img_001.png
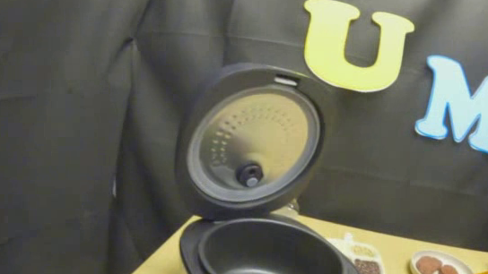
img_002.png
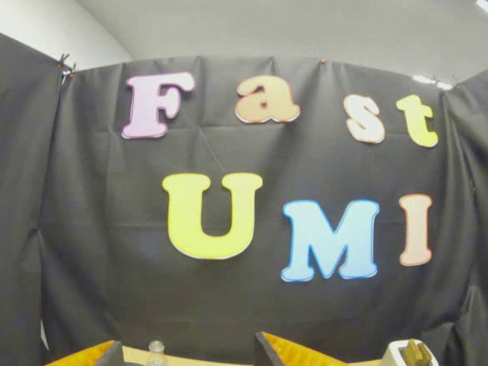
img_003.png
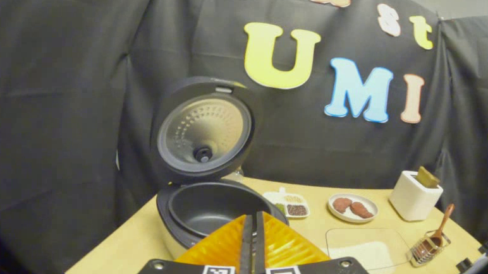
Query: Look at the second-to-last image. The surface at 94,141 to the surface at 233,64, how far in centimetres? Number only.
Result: 71.7
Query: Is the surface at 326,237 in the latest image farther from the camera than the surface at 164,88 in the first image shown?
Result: no
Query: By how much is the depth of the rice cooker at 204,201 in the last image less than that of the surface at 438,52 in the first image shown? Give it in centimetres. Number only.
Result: 28.5
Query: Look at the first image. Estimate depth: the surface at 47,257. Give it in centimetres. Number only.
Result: 64.0
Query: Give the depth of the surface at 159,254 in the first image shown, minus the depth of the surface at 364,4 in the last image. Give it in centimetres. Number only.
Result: -15.9
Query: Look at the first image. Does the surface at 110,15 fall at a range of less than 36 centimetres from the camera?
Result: no
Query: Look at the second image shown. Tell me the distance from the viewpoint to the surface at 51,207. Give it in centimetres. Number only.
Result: 89.5
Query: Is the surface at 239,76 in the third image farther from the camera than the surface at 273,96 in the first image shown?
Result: yes
